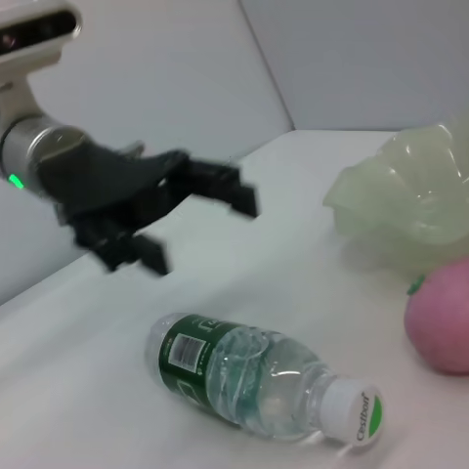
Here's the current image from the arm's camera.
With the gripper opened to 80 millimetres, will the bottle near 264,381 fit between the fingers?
Yes

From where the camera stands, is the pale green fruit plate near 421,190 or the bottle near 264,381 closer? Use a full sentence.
The nearer to the camera, of the pale green fruit plate near 421,190 and the bottle near 264,381, is the bottle.

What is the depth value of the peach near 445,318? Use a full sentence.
The distance between the camera and the peach near 445,318 comes out to 319 millimetres.

